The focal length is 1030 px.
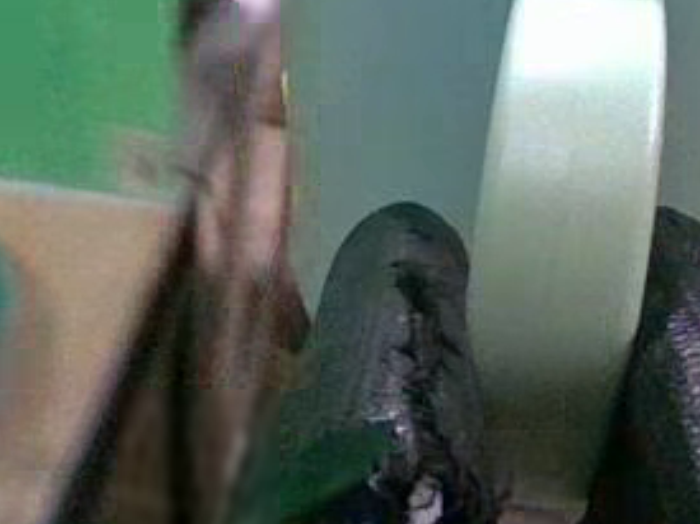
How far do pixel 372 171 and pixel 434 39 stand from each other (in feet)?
0.070

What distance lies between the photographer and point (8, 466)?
0.287 meters

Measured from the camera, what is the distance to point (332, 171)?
0.403 ft

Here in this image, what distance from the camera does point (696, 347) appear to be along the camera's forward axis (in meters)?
0.066

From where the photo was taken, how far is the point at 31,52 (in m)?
0.388

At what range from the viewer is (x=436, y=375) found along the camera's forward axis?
0.214ft

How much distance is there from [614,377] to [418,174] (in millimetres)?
42

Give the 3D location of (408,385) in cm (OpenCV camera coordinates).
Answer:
(0.4, 0.7, 6.4)

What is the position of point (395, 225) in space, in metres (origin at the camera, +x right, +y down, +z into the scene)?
(0.004, -0.003, 0.088)

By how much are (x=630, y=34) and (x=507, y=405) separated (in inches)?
1.12

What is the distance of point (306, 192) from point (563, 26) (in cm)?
6.2

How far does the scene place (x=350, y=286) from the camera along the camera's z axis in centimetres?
7.9

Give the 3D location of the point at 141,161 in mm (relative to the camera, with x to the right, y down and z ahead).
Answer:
(-80, -40, 409)

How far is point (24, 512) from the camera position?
27.7 centimetres

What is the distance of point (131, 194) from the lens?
41.6 centimetres

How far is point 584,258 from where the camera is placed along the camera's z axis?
6.9 centimetres

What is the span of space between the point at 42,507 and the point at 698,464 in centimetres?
24.9
